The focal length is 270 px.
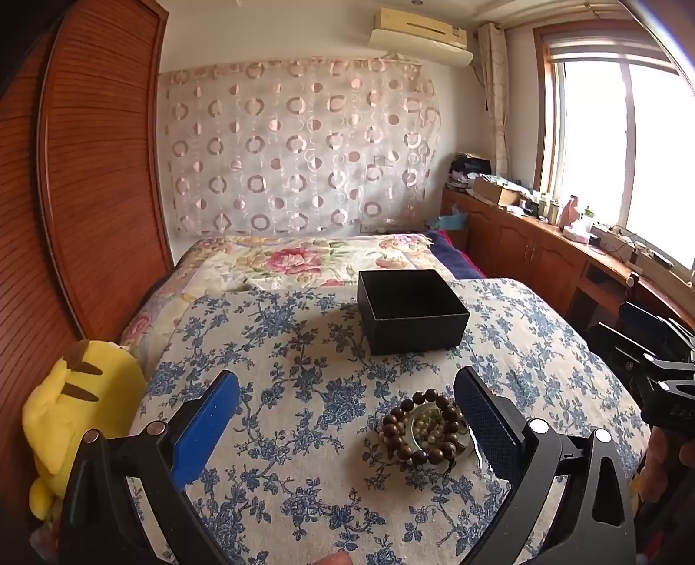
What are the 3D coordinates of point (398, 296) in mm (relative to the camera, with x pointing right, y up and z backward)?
(82, -1, -427)

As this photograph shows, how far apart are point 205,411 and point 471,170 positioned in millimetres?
2383

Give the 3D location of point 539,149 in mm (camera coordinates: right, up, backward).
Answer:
(1455, 1107, -1404)

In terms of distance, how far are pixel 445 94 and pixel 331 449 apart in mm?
2574

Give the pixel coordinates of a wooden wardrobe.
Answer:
(100, 174)

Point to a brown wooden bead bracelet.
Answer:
(424,428)

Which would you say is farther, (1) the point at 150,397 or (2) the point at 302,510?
(1) the point at 150,397

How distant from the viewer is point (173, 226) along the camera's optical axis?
75.00 inches

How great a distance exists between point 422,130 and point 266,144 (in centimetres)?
128.6

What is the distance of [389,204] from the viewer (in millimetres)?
2170

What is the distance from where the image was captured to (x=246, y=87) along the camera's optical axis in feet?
4.839

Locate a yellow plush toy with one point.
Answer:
(83, 404)

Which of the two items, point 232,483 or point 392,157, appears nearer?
point 232,483

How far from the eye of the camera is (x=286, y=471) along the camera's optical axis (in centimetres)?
19.8

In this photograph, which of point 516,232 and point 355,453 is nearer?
point 355,453

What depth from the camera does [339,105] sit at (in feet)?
5.561

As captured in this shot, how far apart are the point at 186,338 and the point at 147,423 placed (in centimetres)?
15.3

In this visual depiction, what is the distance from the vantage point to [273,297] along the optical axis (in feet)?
1.456

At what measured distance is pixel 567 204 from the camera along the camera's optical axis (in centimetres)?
114.2

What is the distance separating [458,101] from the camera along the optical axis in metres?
1.767

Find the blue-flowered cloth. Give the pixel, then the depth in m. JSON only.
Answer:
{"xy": [304, 391], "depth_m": 0.282}
